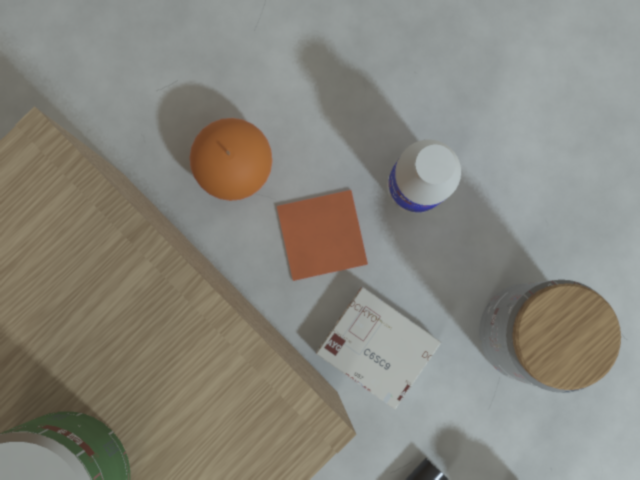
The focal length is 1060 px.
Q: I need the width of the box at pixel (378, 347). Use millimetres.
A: 82 mm
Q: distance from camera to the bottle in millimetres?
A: 797 mm
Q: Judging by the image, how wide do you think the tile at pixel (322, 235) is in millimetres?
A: 65 mm
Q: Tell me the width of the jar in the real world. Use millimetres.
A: 82 mm
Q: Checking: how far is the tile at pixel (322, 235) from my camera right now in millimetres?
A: 923 mm
